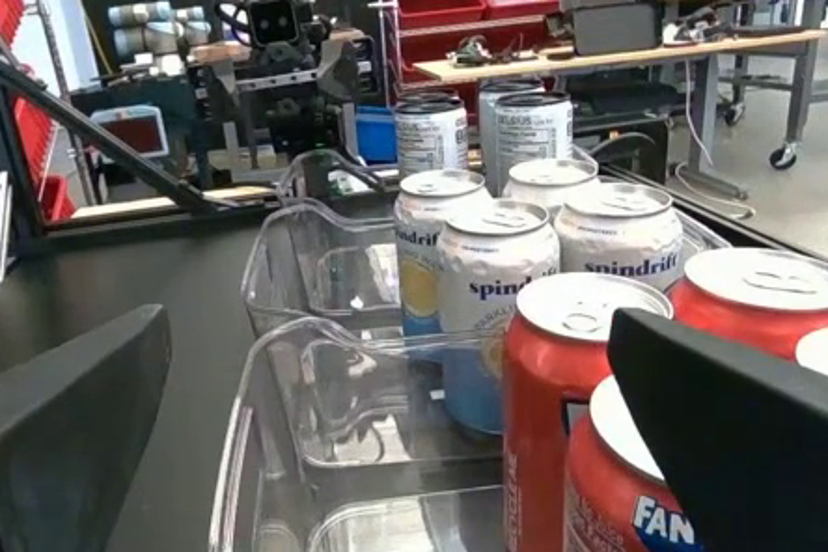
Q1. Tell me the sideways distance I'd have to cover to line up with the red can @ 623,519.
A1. Right by 0.061 m.

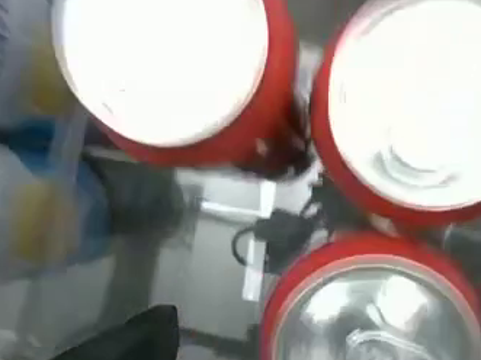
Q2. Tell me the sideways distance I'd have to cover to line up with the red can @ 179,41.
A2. Left by 0.039 m.

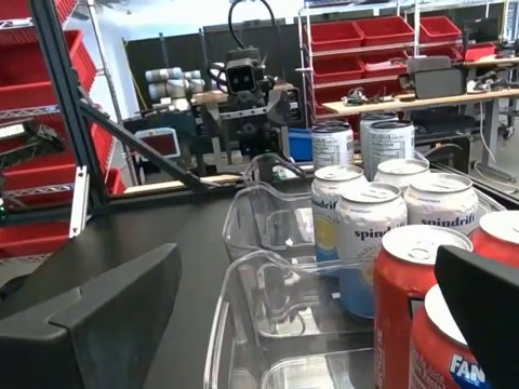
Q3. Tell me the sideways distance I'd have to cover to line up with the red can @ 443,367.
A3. Right by 0.061 m.

